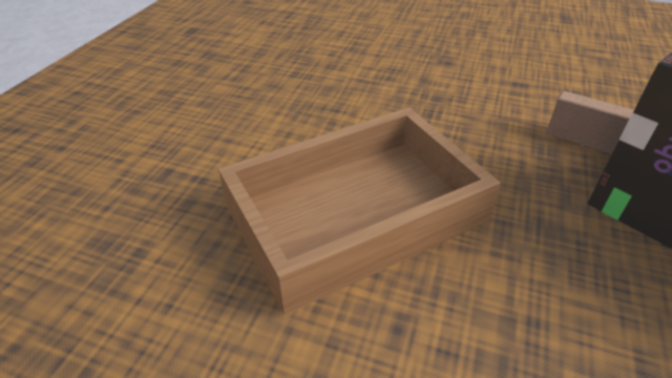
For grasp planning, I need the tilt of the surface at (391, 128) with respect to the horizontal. ~90°.
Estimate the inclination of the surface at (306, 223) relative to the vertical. ~90°.
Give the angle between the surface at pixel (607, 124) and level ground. ~90°.
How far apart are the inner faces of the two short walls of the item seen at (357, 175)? ~12 centimetres.
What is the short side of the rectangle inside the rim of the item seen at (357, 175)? ~7 centimetres.
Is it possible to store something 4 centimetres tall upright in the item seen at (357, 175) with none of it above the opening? No.
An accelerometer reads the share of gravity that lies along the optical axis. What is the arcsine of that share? ~43°.
